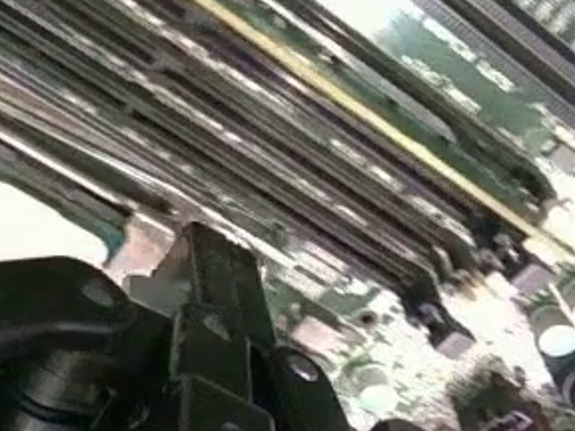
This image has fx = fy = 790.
In three-dimensional space, how far apart are pixel (548, 384) and pixel (336, 106)?
approx. 0.092 m
Can you measure pixel (374, 246) to pixel (564, 342)?
approx. 0.048 m
how far away is pixel (564, 342) from the camera in this shot
approx. 0.184 m
What distance is there between pixel (262, 298) and pixel (34, 12)?
approx. 0.066 m
Hey, which is nearer the camera, pixel (508, 66) or pixel (548, 384)?
pixel (508, 66)
What's the camera's distance to pixel (262, 298)?
approx. 0.144 m
